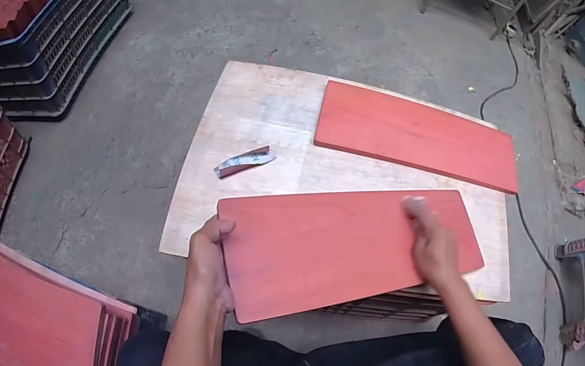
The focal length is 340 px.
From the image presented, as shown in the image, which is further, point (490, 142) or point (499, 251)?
point (490, 142)

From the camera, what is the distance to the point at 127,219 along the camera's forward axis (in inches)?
33.63

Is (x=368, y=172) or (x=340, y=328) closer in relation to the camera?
(x=368, y=172)

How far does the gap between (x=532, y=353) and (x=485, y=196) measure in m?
0.31

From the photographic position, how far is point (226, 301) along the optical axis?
12.65 inches

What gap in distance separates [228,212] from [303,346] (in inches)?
19.10

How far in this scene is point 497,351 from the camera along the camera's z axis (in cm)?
31.8

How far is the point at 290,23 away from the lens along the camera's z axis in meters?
1.22

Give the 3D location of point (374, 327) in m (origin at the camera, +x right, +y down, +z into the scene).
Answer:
(0.192, 0.354, 0.762)

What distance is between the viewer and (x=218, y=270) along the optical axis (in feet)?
1.05

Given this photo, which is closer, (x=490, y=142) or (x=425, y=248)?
(x=425, y=248)

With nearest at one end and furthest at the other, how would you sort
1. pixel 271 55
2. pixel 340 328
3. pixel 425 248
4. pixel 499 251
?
pixel 425 248 → pixel 499 251 → pixel 340 328 → pixel 271 55

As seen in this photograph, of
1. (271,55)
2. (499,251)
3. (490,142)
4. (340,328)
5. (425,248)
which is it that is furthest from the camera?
(271,55)

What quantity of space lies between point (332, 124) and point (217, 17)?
3.052 ft

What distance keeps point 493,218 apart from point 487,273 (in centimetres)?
11.1

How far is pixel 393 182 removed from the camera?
572 millimetres

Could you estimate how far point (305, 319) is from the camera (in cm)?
74.5

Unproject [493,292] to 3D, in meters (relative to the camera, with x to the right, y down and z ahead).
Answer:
(0.346, 0.187, 0.494)

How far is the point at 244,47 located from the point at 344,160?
775 mm

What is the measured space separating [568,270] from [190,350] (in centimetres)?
121.1

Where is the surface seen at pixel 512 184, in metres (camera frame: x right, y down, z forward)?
(0.438, -0.009, 0.582)

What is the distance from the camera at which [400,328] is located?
764 millimetres

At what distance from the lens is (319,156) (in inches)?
23.11
